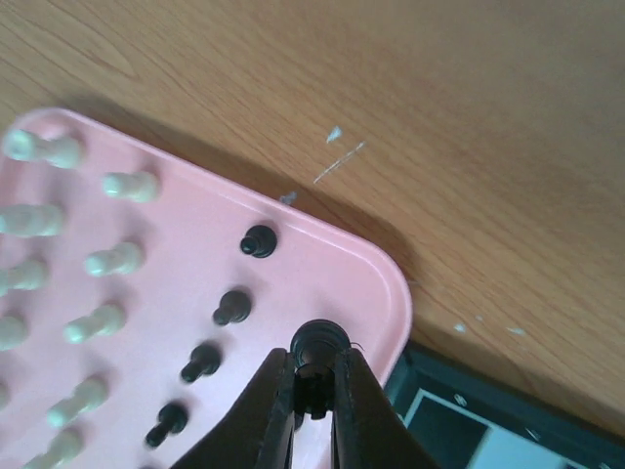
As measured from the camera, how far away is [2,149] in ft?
0.67

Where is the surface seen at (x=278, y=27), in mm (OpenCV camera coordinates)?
(-16, -96, 178)

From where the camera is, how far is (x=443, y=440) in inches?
6.51

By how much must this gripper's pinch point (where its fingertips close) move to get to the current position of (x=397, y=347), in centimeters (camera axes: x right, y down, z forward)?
(3.6, 1.6, 7.2)

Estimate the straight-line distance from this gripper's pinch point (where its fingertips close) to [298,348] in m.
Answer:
0.008

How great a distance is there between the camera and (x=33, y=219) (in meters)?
0.18

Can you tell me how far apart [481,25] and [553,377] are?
0.16 meters

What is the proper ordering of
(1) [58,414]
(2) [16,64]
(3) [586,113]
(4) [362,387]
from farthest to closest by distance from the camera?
(2) [16,64]
(1) [58,414]
(3) [586,113]
(4) [362,387]

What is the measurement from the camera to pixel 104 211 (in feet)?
0.65

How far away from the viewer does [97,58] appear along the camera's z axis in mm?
195

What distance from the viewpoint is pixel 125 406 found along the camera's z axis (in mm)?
206

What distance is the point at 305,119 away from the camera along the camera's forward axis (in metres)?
0.18

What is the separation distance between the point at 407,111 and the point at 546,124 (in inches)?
2.31

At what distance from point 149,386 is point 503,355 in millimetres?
178

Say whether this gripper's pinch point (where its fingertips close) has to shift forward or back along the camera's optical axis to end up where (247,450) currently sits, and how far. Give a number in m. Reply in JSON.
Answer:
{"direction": "back", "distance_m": 0.045}

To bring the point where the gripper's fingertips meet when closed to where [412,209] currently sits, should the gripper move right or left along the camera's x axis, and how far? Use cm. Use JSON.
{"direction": "right", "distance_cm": 4.4}

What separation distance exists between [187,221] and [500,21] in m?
0.17

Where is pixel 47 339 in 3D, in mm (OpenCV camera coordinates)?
(-148, 59, 211)

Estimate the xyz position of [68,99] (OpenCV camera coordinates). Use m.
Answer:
(-0.129, -0.071, 0.199)

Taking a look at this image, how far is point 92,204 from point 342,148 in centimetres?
13.4

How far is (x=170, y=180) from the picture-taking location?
0.626 feet

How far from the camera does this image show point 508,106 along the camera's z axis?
0.16 m

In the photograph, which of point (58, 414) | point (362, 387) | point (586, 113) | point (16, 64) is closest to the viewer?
point (362, 387)

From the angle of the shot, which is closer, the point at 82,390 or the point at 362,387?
the point at 362,387

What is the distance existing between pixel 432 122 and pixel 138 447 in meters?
0.23
